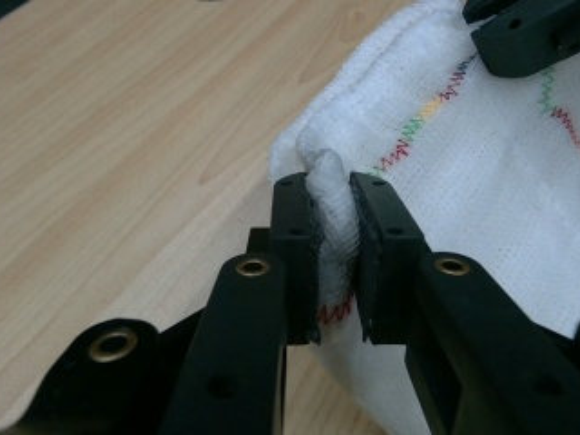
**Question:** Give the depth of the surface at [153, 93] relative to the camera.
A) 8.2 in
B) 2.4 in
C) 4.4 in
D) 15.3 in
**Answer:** A

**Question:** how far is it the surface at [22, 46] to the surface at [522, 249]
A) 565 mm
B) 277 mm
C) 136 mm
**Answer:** B

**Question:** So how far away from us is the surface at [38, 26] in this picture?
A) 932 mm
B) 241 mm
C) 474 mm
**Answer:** B

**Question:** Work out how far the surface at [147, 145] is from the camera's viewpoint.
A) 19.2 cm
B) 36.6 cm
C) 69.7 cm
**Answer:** A

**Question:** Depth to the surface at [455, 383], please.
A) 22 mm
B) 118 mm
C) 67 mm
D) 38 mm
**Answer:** C

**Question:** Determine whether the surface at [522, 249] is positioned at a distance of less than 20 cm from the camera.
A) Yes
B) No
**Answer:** A

